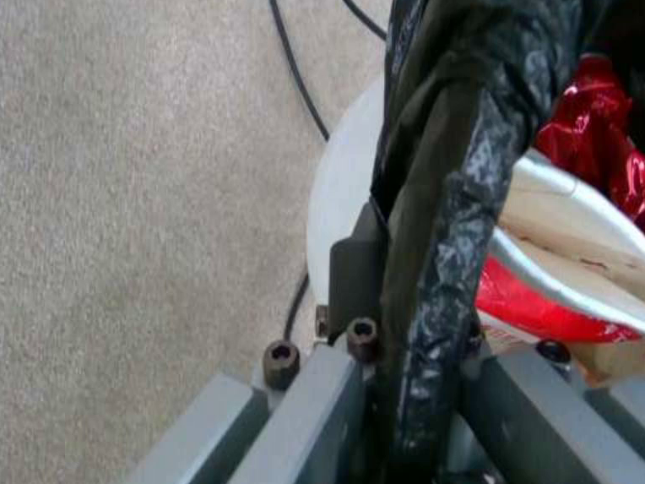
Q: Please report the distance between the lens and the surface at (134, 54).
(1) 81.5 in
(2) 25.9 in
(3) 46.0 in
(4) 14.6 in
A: (4) 14.6 in
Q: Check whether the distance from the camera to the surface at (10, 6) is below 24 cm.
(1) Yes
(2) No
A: (2) No
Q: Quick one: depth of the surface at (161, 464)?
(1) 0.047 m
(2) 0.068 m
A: (2) 0.068 m
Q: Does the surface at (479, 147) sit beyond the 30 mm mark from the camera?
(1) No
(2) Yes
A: (2) Yes
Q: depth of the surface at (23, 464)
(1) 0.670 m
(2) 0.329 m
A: (2) 0.329 m
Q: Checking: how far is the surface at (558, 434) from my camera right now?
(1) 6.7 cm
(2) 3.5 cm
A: (1) 6.7 cm
